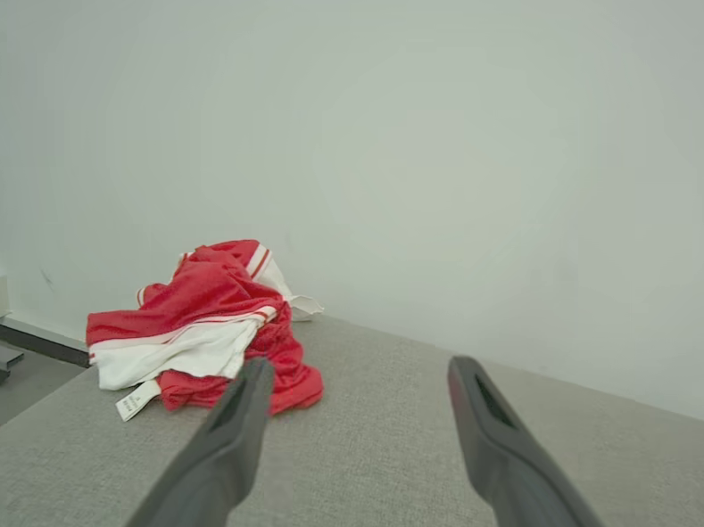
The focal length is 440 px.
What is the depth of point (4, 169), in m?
0.746
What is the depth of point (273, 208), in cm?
66.4
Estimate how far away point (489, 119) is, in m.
0.563
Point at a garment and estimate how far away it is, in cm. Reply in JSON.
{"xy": [209, 322], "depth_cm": 33.0}
